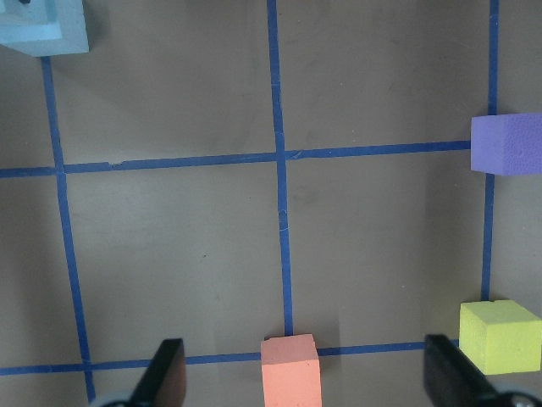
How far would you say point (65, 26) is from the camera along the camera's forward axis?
14.84 inches

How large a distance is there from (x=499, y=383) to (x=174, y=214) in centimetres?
45.3

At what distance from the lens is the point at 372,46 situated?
1.382 feet

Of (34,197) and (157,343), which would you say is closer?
(34,197)

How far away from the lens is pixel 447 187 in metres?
0.448

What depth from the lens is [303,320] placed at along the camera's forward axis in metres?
0.470

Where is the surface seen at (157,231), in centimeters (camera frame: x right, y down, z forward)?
(-13.2, 3.1, 44.9)

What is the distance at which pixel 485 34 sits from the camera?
42.1 cm

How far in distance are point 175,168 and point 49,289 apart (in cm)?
20.7

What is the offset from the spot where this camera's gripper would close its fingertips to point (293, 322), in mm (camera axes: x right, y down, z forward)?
(13, 84, 310)

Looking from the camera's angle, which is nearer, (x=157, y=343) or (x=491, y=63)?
(x=491, y=63)

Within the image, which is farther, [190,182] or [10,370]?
[10,370]

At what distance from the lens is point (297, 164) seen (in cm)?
44.0

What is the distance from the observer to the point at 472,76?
16.87 inches

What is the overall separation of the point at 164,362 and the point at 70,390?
44.6cm

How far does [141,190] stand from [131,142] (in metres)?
0.054

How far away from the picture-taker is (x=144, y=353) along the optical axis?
1.549 ft

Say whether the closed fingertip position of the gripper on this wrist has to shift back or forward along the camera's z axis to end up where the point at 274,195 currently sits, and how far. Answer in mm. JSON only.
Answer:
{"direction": "forward", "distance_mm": 285}

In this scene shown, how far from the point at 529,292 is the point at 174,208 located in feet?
1.419

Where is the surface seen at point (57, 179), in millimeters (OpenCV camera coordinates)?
(-239, -27, 436)

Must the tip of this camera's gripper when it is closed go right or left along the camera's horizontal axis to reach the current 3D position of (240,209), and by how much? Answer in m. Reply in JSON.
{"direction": "left", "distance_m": 0.049}

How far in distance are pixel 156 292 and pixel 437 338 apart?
14.98 inches

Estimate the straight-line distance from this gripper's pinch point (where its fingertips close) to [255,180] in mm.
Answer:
295

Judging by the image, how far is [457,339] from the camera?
0.479 metres

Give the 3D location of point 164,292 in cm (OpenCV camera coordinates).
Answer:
(-12.6, 10.3, 46.0)
